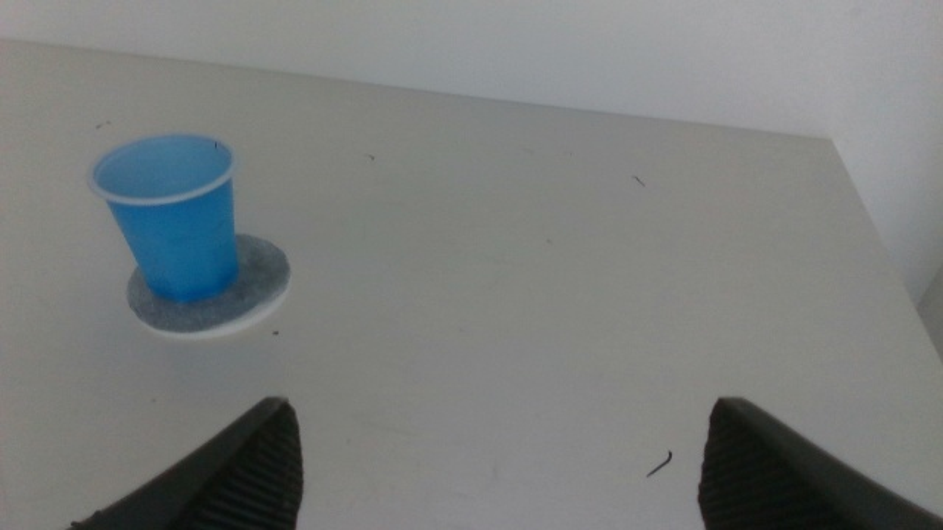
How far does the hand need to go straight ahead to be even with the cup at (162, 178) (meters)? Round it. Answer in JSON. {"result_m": 0.27}
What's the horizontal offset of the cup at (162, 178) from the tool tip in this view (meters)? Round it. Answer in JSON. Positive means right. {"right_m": -0.18}
